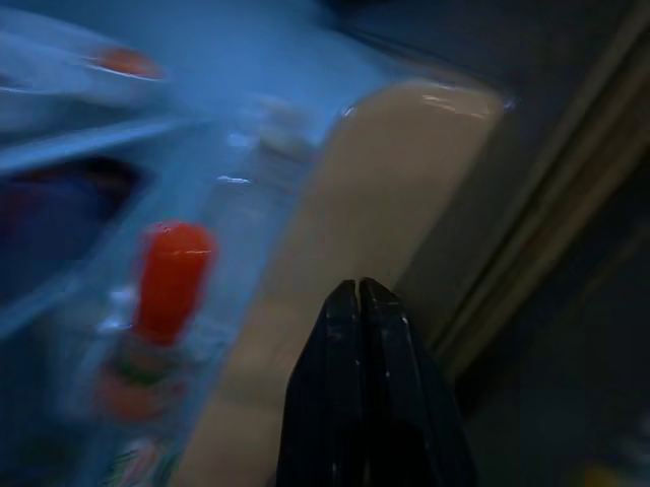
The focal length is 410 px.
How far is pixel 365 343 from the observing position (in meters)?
0.08

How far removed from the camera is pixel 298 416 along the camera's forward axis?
7.1 cm

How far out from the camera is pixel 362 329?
8.6 cm

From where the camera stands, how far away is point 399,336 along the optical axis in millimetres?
80

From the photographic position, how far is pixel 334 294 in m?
0.09

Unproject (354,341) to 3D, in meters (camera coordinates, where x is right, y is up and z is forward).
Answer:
(0.006, -0.018, 0.077)

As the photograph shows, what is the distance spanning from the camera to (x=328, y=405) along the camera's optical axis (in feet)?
0.22

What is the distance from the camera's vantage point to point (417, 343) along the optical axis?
0.08 m

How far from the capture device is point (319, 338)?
81 mm

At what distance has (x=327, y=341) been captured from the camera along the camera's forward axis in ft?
0.26

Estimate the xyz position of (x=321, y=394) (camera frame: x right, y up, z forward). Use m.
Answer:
(-0.001, -0.026, 0.070)
